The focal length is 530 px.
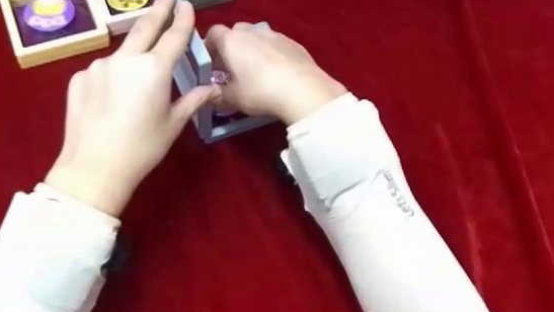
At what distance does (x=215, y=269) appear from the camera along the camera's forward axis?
420 millimetres

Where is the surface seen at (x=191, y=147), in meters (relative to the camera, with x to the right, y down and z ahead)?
(-0.077, -0.008, 0.477)

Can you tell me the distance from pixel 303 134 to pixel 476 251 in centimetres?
19.5

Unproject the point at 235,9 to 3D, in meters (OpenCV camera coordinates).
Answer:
(-0.044, -0.154, 0.567)

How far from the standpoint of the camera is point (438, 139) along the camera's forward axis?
51.9cm

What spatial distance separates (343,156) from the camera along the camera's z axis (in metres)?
0.379

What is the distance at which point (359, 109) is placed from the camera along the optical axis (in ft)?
1.284

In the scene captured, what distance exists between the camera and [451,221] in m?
0.479

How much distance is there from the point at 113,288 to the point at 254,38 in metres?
0.225

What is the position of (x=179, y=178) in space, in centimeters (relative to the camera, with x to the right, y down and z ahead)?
(-8.4, 2.0, 45.6)

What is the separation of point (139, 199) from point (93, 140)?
115 mm

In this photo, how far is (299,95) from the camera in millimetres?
389

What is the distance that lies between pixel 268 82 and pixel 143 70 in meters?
0.102

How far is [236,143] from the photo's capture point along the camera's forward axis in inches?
19.25

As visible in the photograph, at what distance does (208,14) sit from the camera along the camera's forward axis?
568 millimetres

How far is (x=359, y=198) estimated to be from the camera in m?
0.378
